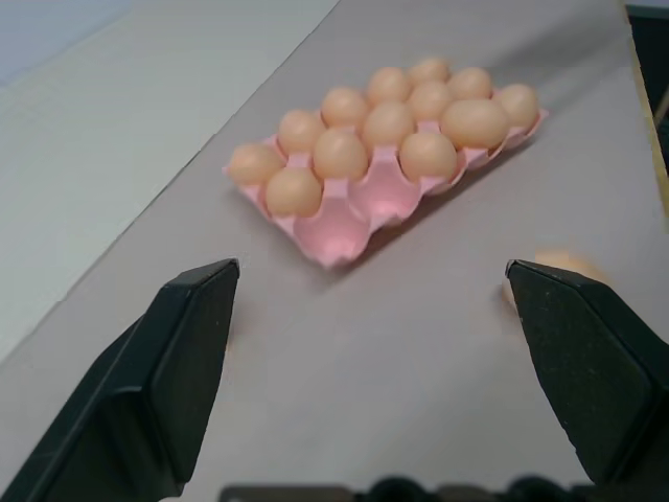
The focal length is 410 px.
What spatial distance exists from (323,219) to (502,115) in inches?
5.84

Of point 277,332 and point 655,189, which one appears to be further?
point 655,189

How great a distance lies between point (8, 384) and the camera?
0.239m

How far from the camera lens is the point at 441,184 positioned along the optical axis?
0.276m

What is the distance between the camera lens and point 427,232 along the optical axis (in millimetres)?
287

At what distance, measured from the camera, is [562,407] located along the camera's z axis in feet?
0.262

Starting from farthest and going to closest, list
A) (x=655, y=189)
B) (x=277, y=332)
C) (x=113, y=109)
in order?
(x=113, y=109), (x=655, y=189), (x=277, y=332)

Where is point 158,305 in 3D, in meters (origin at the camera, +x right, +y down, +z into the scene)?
(-0.031, 0.009, 0.073)

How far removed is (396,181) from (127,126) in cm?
31.7

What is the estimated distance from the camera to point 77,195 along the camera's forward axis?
0.361m

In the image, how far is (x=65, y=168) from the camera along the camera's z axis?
394 mm

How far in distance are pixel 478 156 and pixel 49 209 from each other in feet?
1.162

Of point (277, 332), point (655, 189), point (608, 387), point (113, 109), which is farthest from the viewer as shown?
point (113, 109)

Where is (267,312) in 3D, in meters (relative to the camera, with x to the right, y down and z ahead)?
(-0.041, 0.036, 0.254)

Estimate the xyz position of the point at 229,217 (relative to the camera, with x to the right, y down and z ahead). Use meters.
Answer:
(-0.081, -0.028, 0.320)

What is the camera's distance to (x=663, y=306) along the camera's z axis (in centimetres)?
22.8

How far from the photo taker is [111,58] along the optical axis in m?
0.579

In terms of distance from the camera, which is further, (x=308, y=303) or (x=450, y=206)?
(x=450, y=206)

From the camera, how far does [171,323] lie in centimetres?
6.8

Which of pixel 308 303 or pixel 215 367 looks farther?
pixel 308 303

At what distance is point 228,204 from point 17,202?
0.203 metres

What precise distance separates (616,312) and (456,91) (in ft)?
1.013
